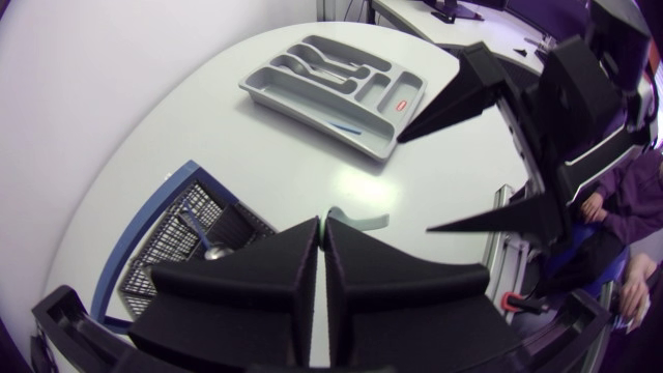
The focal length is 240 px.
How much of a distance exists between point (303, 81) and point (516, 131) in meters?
0.433

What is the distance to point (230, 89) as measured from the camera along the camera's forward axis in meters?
0.560

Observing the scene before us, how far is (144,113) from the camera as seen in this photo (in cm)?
54.4

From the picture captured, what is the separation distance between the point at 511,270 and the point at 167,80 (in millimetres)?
951

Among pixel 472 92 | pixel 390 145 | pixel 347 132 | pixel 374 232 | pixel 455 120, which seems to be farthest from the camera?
pixel 347 132

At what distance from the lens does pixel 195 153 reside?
453 millimetres

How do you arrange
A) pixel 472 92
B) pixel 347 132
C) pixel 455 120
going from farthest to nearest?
pixel 347 132 → pixel 455 120 → pixel 472 92

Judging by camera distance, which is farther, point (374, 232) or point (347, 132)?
point (347, 132)

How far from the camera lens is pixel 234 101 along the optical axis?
53.4 cm

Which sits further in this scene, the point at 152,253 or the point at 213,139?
the point at 213,139

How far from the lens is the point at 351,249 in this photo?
0.064 meters

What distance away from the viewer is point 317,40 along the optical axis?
59.4cm

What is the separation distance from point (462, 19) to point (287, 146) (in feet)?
3.840

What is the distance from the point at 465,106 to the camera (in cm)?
13.2

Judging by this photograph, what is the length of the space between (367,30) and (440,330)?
2.869 feet

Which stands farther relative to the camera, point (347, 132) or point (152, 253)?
point (347, 132)

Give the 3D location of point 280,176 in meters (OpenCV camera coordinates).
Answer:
(-0.074, 0.014, 0.418)

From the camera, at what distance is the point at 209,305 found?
3.8cm

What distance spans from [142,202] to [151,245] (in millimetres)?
222

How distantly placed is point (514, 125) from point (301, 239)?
0.154m

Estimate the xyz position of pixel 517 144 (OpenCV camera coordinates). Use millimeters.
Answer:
(139, -17, 123)

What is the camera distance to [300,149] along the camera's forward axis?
1.467 feet

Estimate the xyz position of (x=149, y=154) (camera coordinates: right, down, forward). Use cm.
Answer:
(-41.8, -3.4, 46.1)
